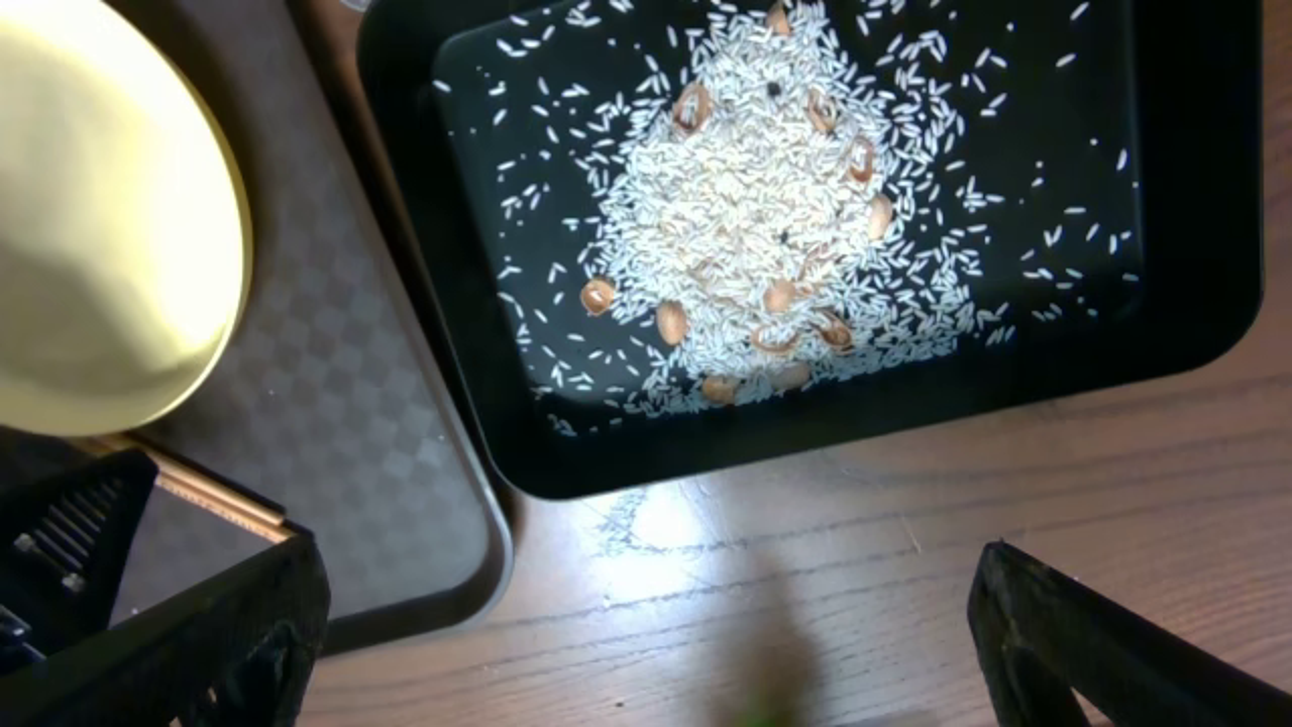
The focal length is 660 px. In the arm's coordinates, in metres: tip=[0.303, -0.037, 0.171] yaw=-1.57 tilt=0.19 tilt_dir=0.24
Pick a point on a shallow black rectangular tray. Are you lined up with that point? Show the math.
Shallow black rectangular tray: pixel (1177, 67)
Spot straight below the gripper: (661, 338)
Offset right in the image: about 0.173 m
Offset up in the image: about 0.100 m
Image right, in the arm's axes = (cos(yaw), sin(yaw)) = (cos(-1.57), sin(-1.57)) = (0.001, -1.000)
Image up, in the arm's axes = (-sin(yaw), cos(yaw)) = (1.000, 0.001)
Move = offset right * image right + offset up * image up = 0.173 * (0.001, -1.000) + 0.100 * (1.000, 0.001) = (0.100, -0.173) m
New position = tip + move = (0.303, -0.037) + (0.100, -0.173) = (0.403, -0.210) m
Length of the move = sqrt(0.100^2 + (-0.173)^2) = 0.200 m
Lined up (within 0.02 m)? 0.200 >= 0.02, so no
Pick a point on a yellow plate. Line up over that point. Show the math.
Yellow plate: pixel (124, 204)
Spot straight below the gripper: (661, 338)
Offset right in the image: about -0.223 m
Offset up in the image: about 0.053 m
Image right, in the arm's axes = (cos(yaw), sin(yaw)) = (cos(-1.57), sin(-1.57)) = (0.001, -1.000)
Image up, in the arm's axes = (-sin(yaw), cos(yaw)) = (1.000, 0.001)
Move = offset right * image right + offset up * image up = -0.223 * (0.001, -1.000) + 0.053 * (1.000, 0.001) = (0.053, 0.223) m
New position = tip + move = (0.303, -0.037) + (0.053, 0.223) = (0.356, 0.186) m
Length of the move = sqrt(0.053^2 + 0.223^2) = 0.229 m
Lined up to begin with (within 0.02 m)? 0.229 >= 0.02, so no
